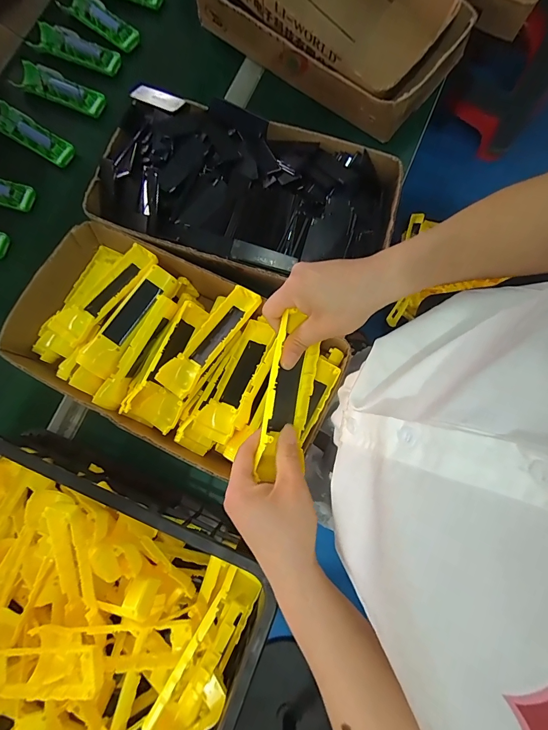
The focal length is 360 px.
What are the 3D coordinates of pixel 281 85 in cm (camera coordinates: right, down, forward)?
(1.4, -49.7, 64.6)

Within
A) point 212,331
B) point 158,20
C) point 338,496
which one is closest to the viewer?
point 338,496

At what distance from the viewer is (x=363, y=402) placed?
292 mm

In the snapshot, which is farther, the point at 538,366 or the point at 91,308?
the point at 91,308

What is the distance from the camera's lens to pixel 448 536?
191 millimetres

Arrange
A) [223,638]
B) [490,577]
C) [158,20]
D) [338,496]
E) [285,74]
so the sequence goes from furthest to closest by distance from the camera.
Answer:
[158,20], [285,74], [223,638], [338,496], [490,577]

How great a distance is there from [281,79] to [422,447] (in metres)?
0.700

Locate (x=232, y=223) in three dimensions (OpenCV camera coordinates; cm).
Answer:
(-5.7, -19.6, 50.3)

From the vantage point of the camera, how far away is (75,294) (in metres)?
0.541

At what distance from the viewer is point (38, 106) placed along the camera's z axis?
2.190ft

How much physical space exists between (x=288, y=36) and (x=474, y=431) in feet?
2.166

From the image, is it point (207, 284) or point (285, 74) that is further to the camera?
point (285, 74)

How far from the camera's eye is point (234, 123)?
541mm

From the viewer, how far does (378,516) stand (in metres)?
0.227

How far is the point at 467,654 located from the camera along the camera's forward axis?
16.8cm

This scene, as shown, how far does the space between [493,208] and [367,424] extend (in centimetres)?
20.2

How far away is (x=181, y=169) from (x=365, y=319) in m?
0.379

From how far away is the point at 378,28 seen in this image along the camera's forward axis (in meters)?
0.668

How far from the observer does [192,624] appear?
37.4 centimetres

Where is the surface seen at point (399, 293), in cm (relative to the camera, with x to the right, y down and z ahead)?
(10.1, -5.8, 29.2)

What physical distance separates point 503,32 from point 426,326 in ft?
2.167

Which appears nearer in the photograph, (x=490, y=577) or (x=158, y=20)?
(x=490, y=577)

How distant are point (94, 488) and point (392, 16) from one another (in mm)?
885
